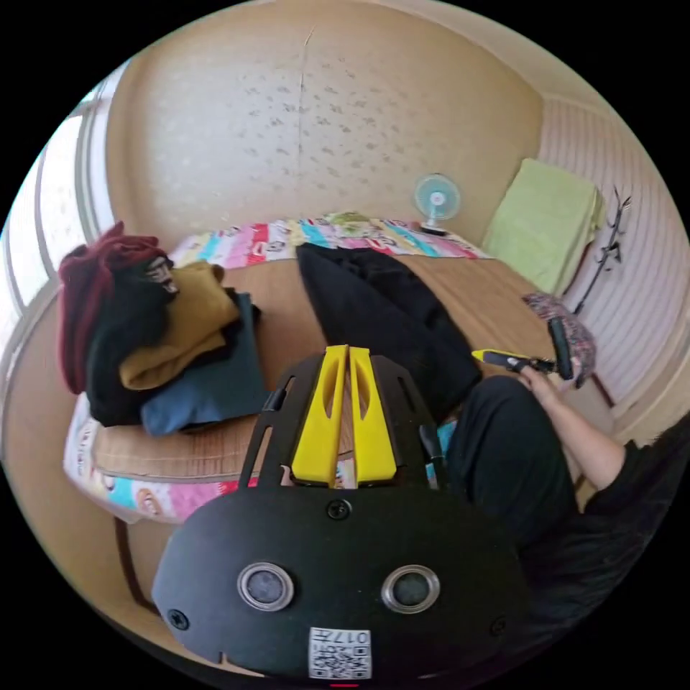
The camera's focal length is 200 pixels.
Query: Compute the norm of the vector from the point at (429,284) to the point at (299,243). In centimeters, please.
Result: About 81.7 centimeters apart.
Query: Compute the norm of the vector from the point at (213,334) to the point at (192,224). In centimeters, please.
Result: About 178.0 centimeters apart.
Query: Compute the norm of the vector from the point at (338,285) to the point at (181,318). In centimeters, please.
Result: About 57.6 centimeters apart.
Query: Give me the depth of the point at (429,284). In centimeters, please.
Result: Around 89.0 centimeters.
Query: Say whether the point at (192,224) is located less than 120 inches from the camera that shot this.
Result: yes
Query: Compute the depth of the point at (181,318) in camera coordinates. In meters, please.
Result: Maybe 0.311 meters.
